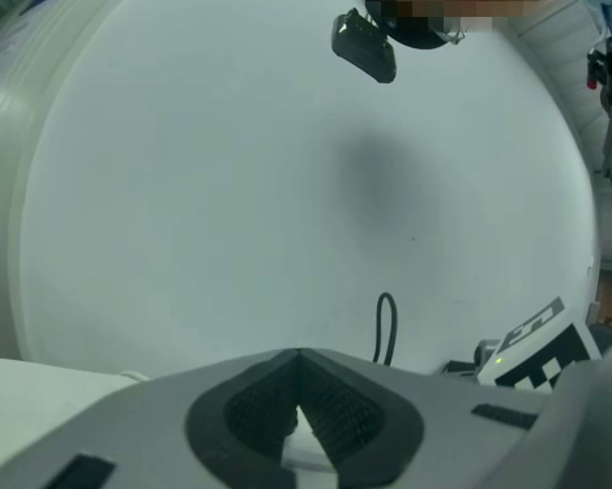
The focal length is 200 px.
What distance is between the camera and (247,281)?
238mm

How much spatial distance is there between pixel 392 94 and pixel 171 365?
52.6 centimetres

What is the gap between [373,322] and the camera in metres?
0.28

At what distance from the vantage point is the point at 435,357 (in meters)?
0.31

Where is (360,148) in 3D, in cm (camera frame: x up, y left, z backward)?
(12.7, -7.3, -24.3)

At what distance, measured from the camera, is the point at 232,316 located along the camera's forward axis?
23.9cm

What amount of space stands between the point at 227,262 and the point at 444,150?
1.182 ft

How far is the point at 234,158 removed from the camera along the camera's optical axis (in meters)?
0.22

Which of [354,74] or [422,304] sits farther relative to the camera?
[422,304]

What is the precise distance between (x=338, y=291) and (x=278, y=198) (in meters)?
0.14

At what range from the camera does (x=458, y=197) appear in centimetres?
27.5

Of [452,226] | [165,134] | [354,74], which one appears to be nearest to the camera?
[165,134]

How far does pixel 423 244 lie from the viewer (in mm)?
273

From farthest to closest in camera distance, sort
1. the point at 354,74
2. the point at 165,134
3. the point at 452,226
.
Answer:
the point at 452,226 → the point at 354,74 → the point at 165,134

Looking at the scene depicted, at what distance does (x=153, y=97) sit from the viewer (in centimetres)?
18.9

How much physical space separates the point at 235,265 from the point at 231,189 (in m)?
0.09

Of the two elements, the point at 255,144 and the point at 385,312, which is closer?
the point at 255,144

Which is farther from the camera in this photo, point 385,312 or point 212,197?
point 385,312

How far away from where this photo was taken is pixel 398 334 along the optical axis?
0.934ft

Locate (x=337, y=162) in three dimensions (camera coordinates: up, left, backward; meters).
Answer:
(0.105, -0.040, -0.240)

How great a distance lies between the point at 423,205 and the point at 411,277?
108mm

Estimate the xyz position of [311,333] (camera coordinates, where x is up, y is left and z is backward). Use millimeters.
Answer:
(-124, -8, -260)

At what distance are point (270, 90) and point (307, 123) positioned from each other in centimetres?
6.6
